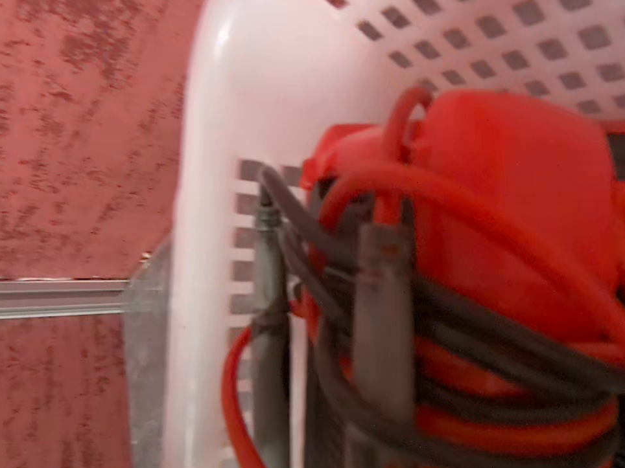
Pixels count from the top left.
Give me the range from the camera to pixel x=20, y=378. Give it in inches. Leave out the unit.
22.6
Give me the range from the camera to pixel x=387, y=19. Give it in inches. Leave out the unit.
4.8
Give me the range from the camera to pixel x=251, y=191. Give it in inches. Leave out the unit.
5.9
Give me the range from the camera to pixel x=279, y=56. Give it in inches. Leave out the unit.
5.5
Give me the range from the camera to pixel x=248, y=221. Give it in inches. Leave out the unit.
5.9
